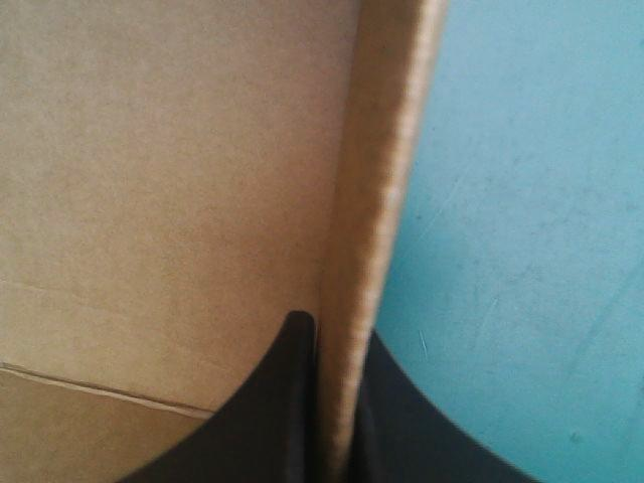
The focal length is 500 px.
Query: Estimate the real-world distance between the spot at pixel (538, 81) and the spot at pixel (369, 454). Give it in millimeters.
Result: 192
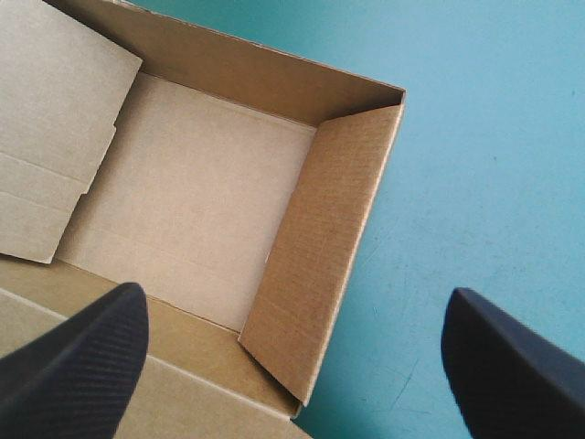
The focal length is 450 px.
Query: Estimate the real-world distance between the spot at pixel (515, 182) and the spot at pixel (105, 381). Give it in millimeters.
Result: 348
